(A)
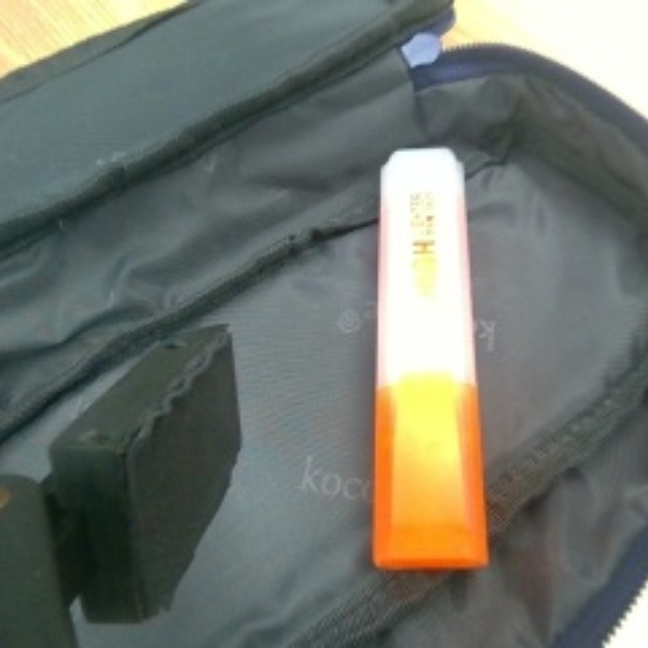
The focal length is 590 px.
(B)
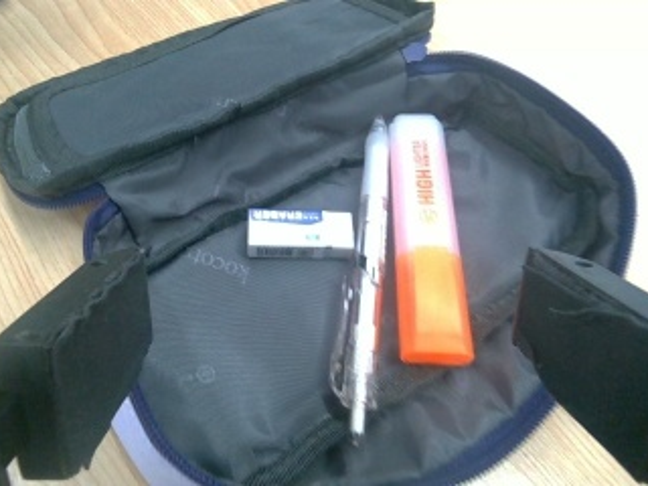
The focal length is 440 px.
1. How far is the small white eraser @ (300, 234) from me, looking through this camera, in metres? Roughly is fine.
Roughly 0.18 m.
